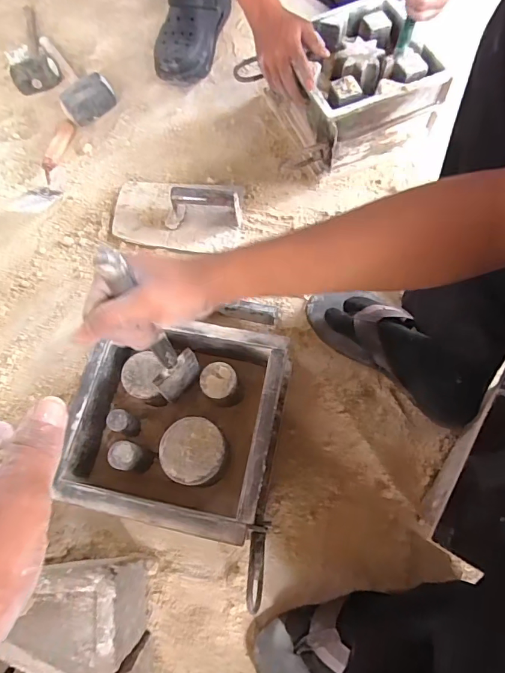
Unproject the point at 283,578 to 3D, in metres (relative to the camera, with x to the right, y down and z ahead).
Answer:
(0.040, 0.309, 0.542)

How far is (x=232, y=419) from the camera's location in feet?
1.80

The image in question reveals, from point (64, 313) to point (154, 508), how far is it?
0.38 meters

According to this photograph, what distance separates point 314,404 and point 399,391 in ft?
0.41

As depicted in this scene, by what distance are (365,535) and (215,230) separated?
51.1cm

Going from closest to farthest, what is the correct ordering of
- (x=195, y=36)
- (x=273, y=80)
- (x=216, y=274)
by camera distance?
(x=216, y=274), (x=273, y=80), (x=195, y=36)

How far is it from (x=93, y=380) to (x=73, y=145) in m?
0.54

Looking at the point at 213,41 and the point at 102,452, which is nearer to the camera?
the point at 102,452

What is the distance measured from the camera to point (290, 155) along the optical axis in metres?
0.77

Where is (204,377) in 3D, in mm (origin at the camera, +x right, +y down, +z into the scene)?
(-59, 50, 513)

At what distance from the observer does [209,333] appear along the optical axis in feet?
1.74

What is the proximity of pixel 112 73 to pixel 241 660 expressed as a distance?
3.426 ft

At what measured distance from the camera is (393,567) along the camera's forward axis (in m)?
0.54

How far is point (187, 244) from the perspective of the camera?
2.321ft

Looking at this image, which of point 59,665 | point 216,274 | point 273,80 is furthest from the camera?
point 273,80

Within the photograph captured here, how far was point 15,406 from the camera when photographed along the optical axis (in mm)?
638

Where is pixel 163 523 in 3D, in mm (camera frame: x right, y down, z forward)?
(-95, 200, 454)

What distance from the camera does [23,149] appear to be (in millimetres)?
832

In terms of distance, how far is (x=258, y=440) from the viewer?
0.48 metres

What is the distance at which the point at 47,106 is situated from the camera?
0.88 metres

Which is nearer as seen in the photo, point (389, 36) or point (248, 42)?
point (389, 36)

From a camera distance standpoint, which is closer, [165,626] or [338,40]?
[165,626]

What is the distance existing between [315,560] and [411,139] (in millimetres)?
705
